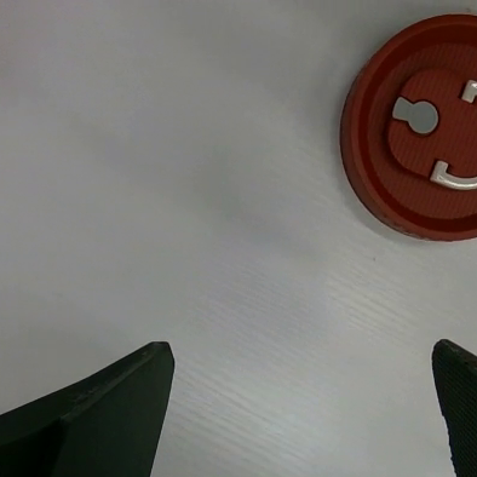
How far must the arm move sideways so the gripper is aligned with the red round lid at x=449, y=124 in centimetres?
right by 7.8cm
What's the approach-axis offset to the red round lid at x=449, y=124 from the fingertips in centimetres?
14.5cm
